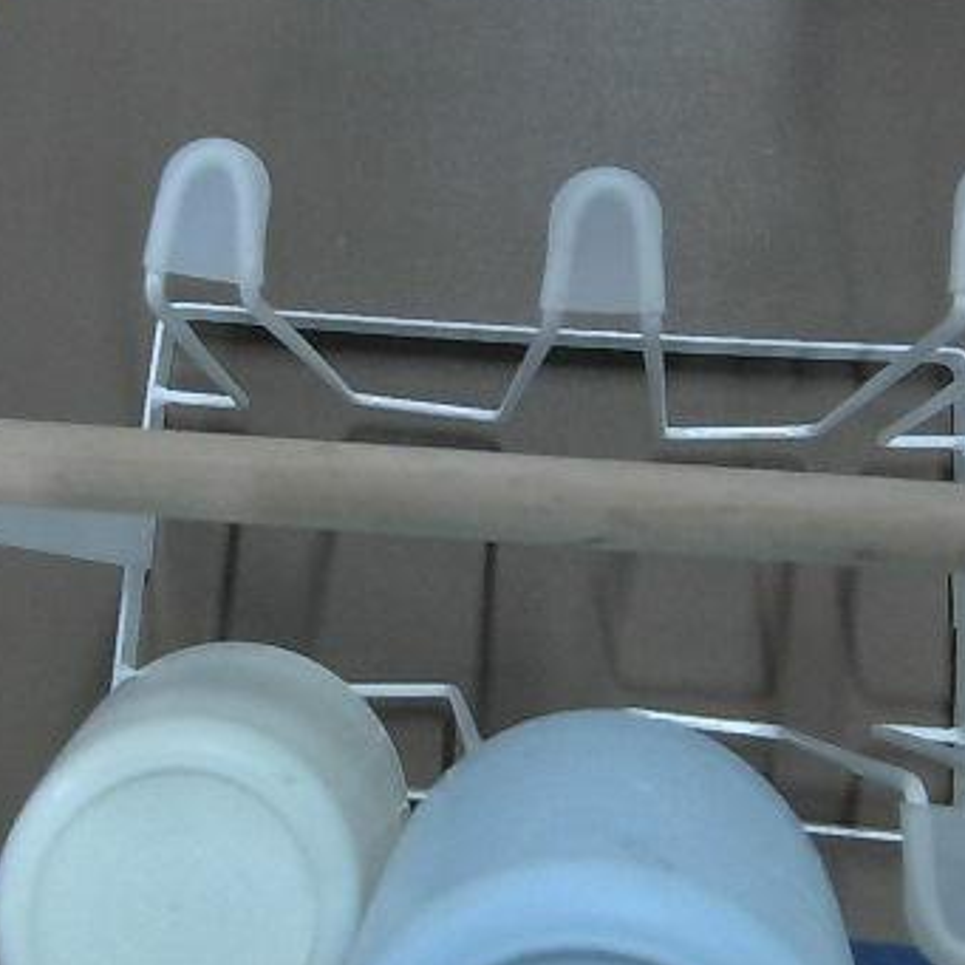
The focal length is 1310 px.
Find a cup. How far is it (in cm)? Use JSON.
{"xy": [607, 906], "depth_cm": 13.6}
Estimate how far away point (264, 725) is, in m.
0.22
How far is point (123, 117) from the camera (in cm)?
39.6
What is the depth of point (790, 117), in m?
0.39
